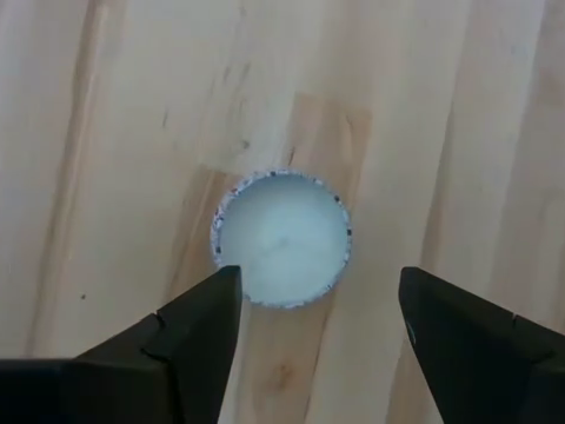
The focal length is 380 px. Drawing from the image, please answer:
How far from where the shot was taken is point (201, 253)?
0.228m

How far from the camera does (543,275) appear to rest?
0.928ft

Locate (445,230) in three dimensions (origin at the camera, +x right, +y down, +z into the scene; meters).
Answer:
(0.113, 0.013, 0.262)

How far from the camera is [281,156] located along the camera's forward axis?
234 millimetres

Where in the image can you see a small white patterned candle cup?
(284, 239)

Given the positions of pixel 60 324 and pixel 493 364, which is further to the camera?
pixel 60 324

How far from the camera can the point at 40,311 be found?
0.213 m

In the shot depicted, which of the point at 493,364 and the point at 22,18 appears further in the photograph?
the point at 22,18

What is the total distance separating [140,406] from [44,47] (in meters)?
0.219

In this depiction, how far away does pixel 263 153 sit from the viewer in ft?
0.759

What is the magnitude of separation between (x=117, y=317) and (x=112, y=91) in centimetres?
12.8

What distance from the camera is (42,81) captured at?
0.204 metres

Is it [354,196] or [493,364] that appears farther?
[354,196]

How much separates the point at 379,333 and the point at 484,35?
0.215 meters

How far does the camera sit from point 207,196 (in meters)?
0.227

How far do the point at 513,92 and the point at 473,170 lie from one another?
62mm

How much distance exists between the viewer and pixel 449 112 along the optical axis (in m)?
0.255

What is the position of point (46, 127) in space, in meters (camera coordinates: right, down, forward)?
(-0.127, -0.045, 0.206)
